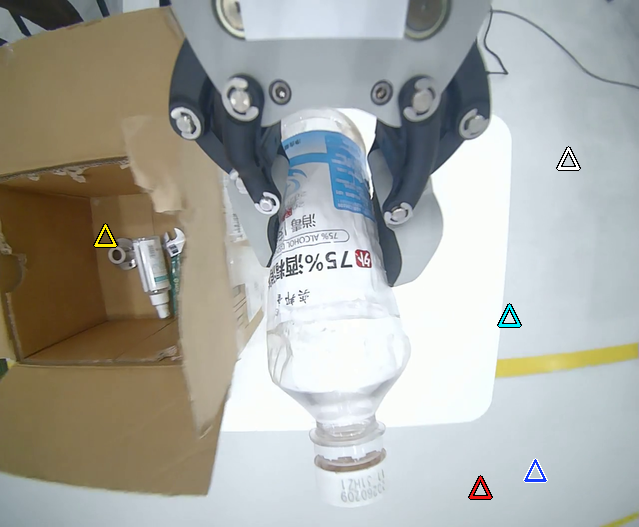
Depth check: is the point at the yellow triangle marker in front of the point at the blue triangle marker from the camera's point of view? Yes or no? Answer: yes
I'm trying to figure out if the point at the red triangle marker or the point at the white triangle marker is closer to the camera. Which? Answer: point at the white triangle marker
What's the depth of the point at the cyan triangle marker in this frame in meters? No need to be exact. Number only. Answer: 1.10
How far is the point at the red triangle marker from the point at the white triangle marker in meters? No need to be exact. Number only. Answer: 1.75
